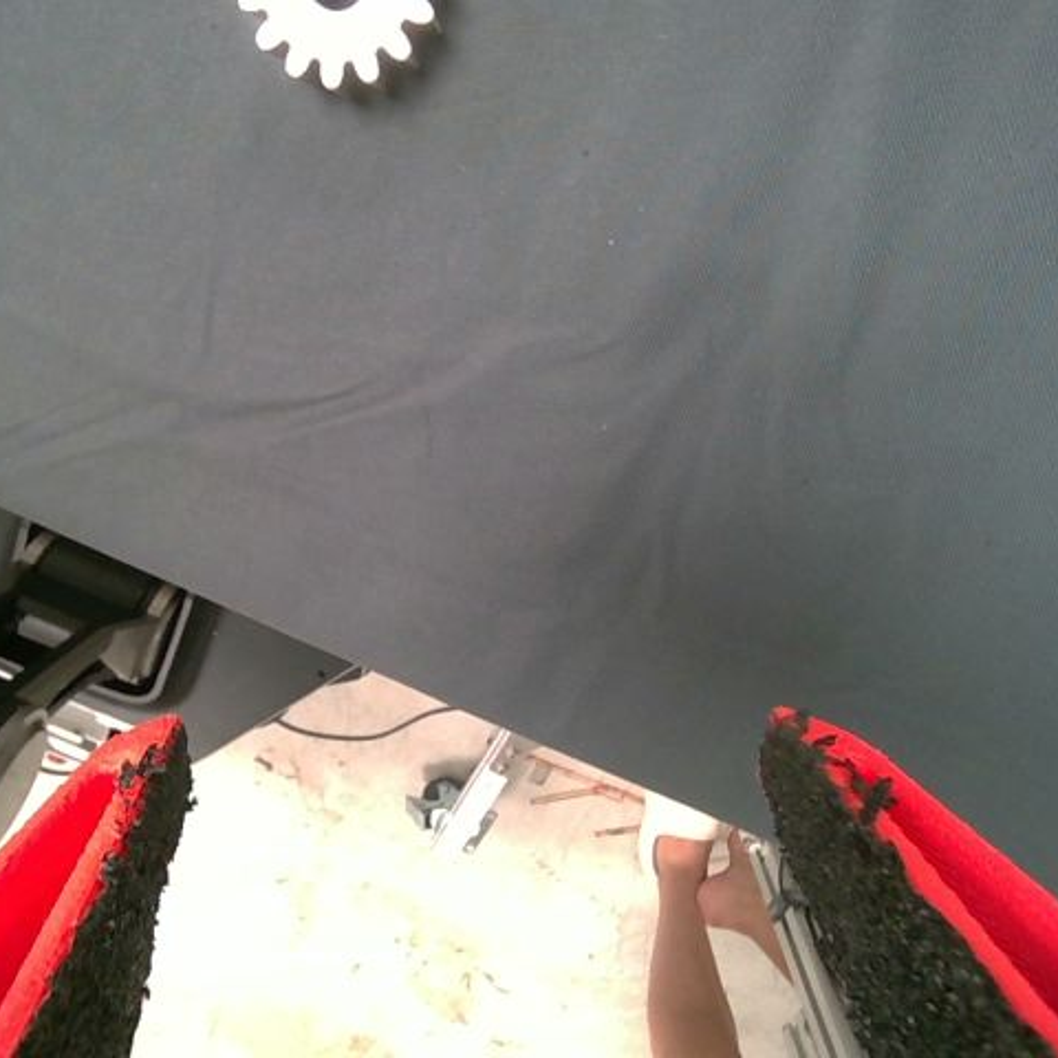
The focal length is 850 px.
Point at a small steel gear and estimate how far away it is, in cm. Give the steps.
Location: (338, 34)
Endpoints: (258, 45), (411, 45)
Apparent size = 411 - 258 = 153 px
Physical size: about 3.9 cm
Depth = focal length * physical size / apparent size = 850 * 3.9 / 153 = 21.7 cm
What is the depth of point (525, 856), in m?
1.499
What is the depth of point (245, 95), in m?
0.240
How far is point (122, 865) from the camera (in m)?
0.071
